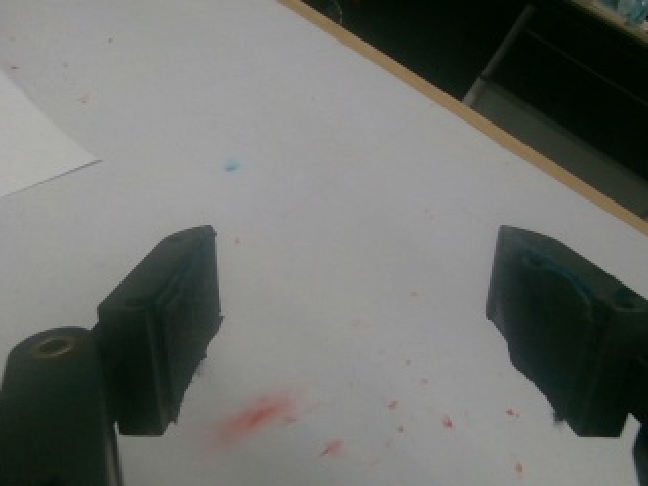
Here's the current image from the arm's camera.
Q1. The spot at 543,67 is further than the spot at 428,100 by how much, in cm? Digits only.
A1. 105.8

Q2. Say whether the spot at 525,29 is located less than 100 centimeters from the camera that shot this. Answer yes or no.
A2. no

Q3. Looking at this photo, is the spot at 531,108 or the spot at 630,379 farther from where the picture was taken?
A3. spot at 531,108

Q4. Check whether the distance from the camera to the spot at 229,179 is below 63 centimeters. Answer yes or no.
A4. yes

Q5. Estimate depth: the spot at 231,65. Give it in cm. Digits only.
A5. 34.6

